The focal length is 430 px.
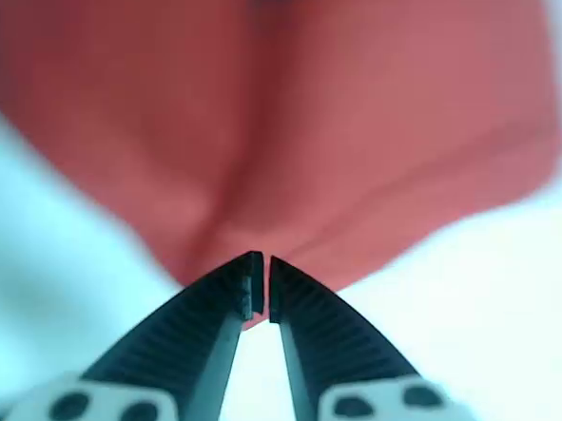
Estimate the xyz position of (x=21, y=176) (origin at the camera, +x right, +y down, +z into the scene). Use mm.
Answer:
(-101, -13, 169)

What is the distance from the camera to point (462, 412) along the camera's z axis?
0.07 m

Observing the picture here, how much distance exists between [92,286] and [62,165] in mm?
55

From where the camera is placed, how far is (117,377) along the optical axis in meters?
0.08

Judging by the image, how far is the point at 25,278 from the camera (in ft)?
0.62

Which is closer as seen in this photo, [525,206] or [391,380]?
[391,380]

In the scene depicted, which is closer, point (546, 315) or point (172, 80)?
point (172, 80)

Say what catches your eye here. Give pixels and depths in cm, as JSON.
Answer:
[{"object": "red shirt", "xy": [286, 120], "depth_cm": 15.6}]

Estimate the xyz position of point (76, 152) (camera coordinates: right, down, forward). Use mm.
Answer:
(-77, -22, 164)

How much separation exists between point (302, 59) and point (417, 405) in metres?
0.11

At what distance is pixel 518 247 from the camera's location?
17.6 cm

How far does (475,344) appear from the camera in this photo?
0.646ft

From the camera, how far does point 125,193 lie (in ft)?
0.56

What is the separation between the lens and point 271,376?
20.7 centimetres

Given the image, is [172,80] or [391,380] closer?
[391,380]

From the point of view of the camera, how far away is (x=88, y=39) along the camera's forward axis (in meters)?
0.15

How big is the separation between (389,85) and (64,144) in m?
0.12
